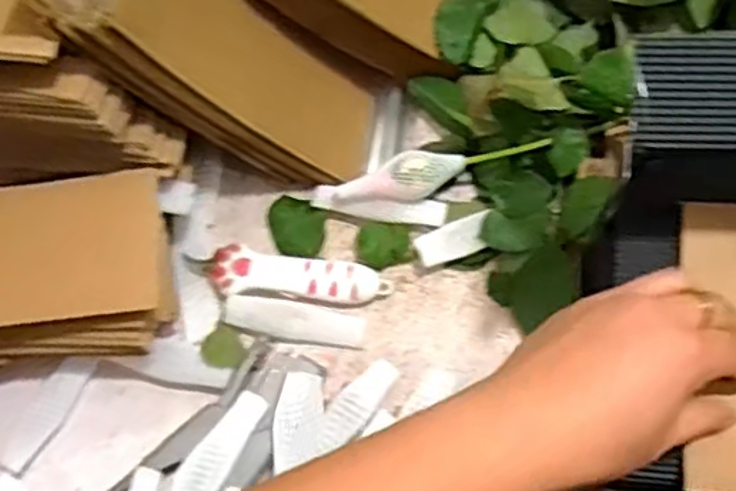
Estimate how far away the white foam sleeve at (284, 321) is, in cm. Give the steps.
Edge pixels: (221, 308), (364, 334)
Real span across the line of sight ≈ 9.3 cm
Span in pixels = √((364 − 221)² + (334 − 308)²) = 145 px
Focal length ≈ 800 px
Distance from the camera = focal length × real span / span in pixels = 800 × 9.3 / 145 = 51.3 cm
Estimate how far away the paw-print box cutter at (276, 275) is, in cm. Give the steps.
Edge pixels: (196, 268), (392, 283)
Real span across the line of sight ≈ 12.9 cm
Span in pixels = √((392 − 196)² + (283 − 268)²) = 197 px
Distance from the camera = focal length × real span / span in pixels = 800 × 12.9 / 197 = 52.4 cm
